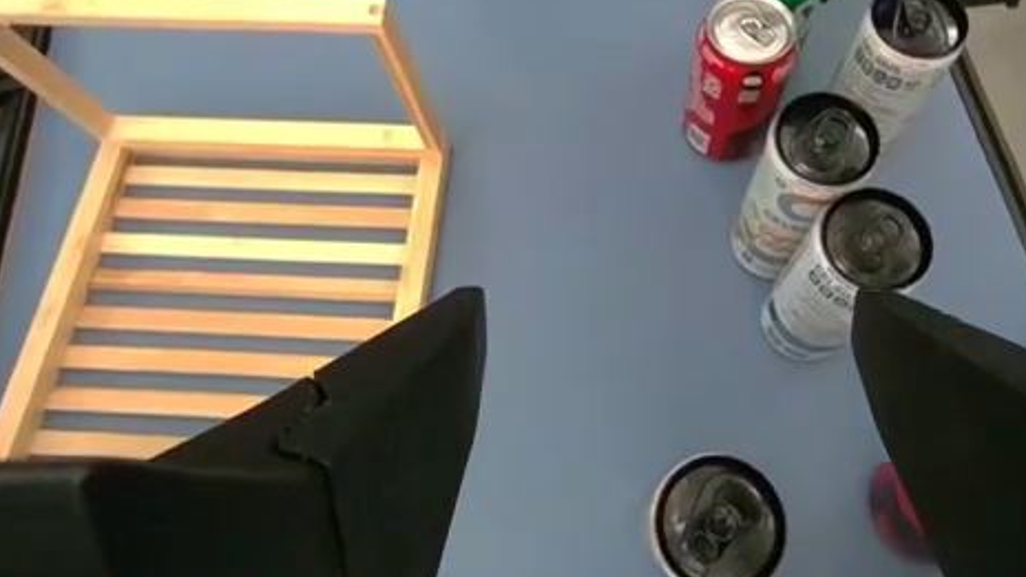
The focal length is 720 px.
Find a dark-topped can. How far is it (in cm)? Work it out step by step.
Position in the image: (713, 516)
Edges: (651, 520), (783, 520)
Apparent size = 783 - 651 = 132 px
Actual size ~ 5.6 cm
Distance = focal length * actual size / apparent size = 720 * 5.6 / 132 = 30.5 cm
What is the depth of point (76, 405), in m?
0.46
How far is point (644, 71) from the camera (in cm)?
57.1
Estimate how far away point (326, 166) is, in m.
0.54
